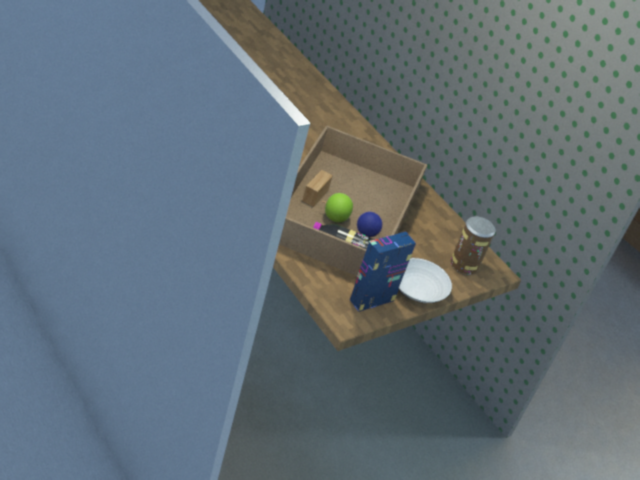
- straight-line distance the spot at pixel (x=442, y=306) to the ball at (x=369, y=224): 23 cm
- straight-line distance the spot at pixel (x=384, y=154) to the can at (x=472, y=245): 36 cm
- straight-line distance the box at (x=382, y=271) to the bowl at (x=425, y=281): 20 cm
- straight-line distance the spot at pixel (x=134, y=250) to the spot at pixel (x=422, y=261): 62 cm
- straight-line distance the spot at pixel (x=390, y=249) to the spot at pixel (x=405, y=237): 6 cm
- the can at (x=472, y=245) depth from viewpoint: 217 cm
- camera depth of the bowl at (x=425, y=281): 217 cm
- the box at (x=382, y=271) camera range: 200 cm
